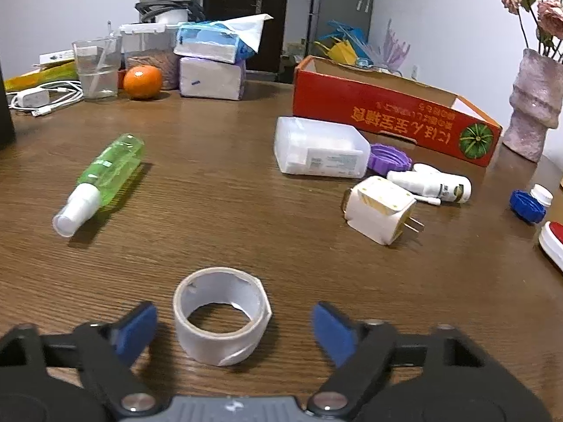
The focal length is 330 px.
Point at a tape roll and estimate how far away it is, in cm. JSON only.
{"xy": [238, 288], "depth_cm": 16.6}
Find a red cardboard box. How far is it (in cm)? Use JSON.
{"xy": [377, 102], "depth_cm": 39.7}
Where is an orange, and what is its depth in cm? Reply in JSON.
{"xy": [143, 80], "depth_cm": 46.4}
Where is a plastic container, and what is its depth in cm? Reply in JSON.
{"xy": [306, 146], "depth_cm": 27.8}
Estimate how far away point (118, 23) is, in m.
2.210
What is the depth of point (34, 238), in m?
0.208
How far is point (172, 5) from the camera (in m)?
0.464
